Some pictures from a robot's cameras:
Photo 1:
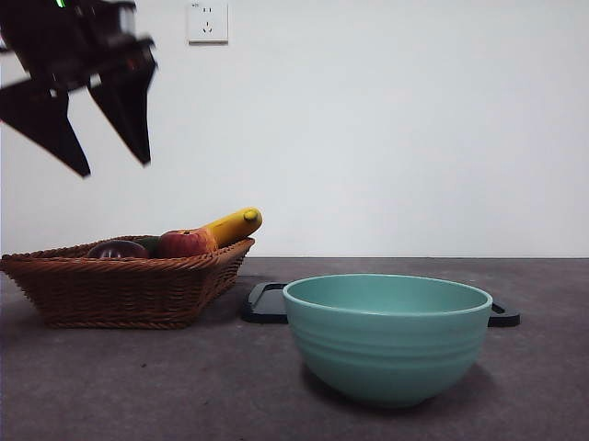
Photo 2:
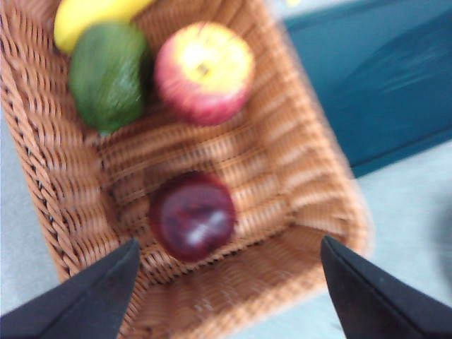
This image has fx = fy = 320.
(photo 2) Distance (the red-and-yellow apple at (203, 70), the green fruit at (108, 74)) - 6.4 centimeters
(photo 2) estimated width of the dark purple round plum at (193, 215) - 5.5 centimeters
